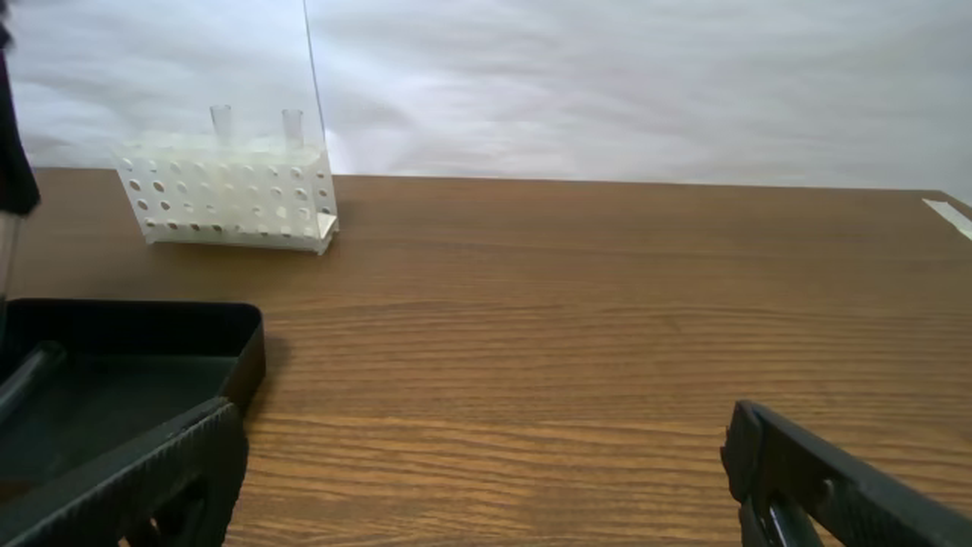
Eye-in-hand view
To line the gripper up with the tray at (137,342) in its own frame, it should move 24.3cm left and 12.7cm down.
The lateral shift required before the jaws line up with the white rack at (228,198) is 23.8cm left.
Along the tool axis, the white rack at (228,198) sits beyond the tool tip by 35.2cm.
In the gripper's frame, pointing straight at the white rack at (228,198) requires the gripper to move down.
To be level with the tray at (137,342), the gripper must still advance 20.2cm.
